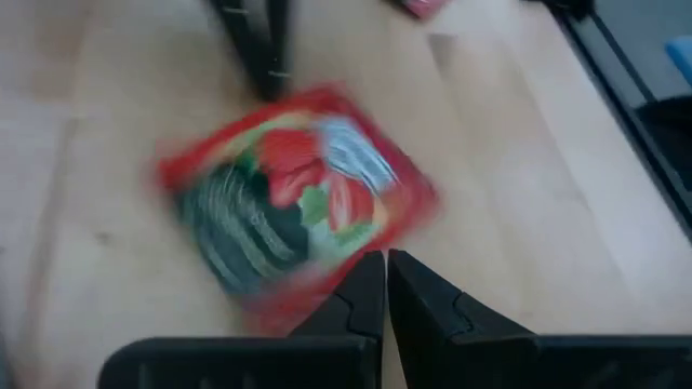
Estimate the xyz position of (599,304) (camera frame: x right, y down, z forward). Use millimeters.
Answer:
(108, 45, 149)

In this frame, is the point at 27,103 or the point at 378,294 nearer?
the point at 378,294

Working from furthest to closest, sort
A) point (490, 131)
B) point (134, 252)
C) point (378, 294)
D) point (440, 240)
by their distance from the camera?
point (490, 131), point (440, 240), point (134, 252), point (378, 294)

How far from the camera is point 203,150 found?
13.8 cm

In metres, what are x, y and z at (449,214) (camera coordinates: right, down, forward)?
(0.044, 0.007, 0.155)

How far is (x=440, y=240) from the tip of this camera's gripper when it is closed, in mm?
48

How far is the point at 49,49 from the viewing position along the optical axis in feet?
0.480

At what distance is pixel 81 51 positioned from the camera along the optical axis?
0.150 metres

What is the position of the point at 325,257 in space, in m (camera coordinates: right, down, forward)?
(-0.008, 0.021, 0.128)

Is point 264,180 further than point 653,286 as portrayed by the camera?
No

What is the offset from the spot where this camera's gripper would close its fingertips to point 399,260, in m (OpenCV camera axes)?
(0.004, -0.002, -0.014)

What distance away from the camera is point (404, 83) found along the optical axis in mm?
188

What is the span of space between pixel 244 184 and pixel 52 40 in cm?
10.9

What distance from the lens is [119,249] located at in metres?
0.120

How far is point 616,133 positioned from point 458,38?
0.107m

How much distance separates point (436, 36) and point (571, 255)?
144 mm

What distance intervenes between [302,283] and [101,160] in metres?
0.091

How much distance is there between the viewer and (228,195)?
13.1 cm

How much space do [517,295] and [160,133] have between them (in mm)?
161

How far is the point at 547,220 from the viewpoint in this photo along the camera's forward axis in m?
0.165

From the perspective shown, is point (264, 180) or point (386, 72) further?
point (386, 72)

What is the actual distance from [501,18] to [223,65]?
18.0 centimetres

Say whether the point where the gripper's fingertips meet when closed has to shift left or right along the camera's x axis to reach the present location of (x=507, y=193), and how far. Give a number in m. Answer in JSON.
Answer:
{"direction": "right", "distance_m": 0.066}

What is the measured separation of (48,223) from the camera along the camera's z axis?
119 millimetres

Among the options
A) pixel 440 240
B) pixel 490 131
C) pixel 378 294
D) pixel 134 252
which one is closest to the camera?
pixel 378 294

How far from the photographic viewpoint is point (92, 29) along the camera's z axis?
156mm

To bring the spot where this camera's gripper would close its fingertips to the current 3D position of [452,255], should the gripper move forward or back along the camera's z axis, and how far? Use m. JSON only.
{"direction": "forward", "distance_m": 0.036}
